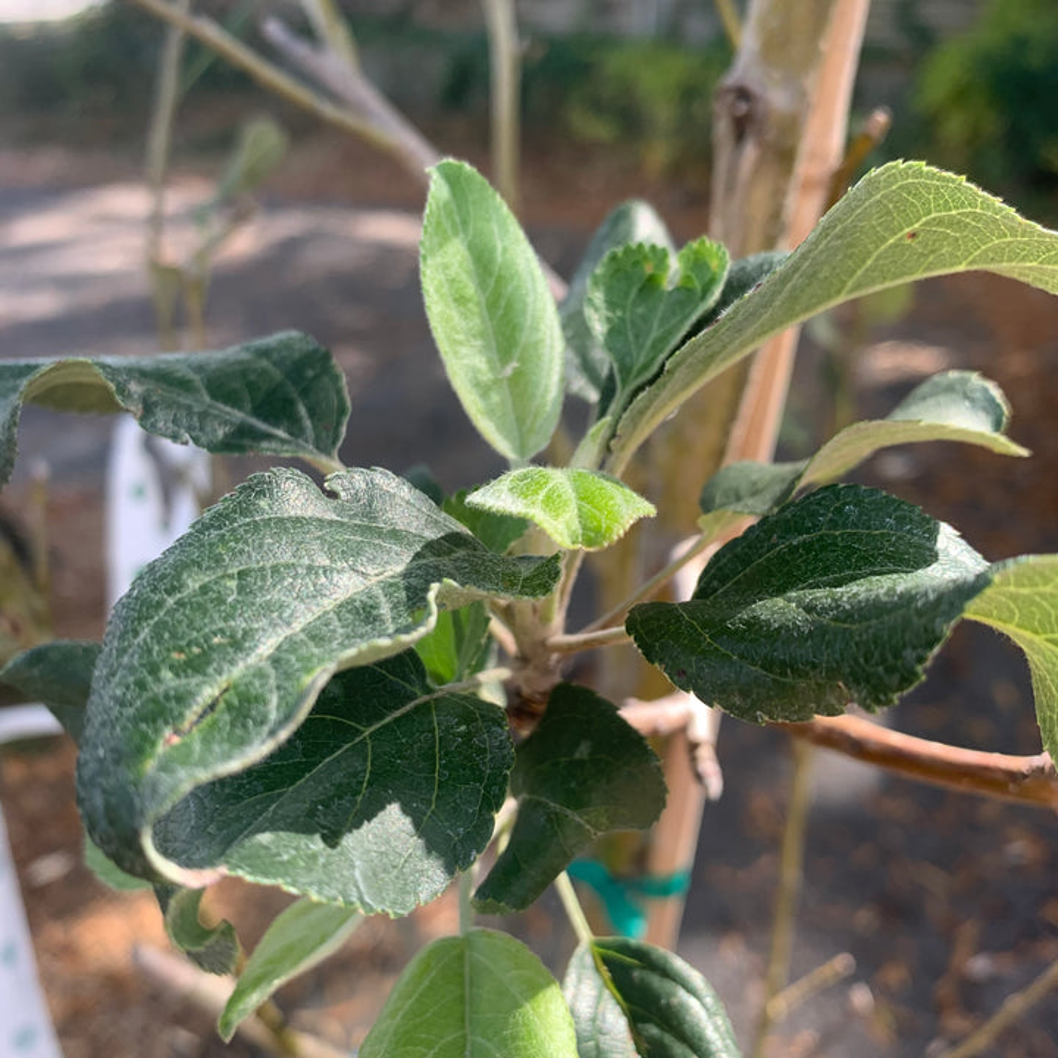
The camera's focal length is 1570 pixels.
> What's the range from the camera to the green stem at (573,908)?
11.6 inches.
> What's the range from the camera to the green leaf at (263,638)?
7.9 inches.
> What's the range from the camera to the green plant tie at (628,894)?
15.9 inches.
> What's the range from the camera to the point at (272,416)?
11.0 inches.
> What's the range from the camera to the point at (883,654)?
8.1 inches.
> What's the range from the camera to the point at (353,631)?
8.0 inches.
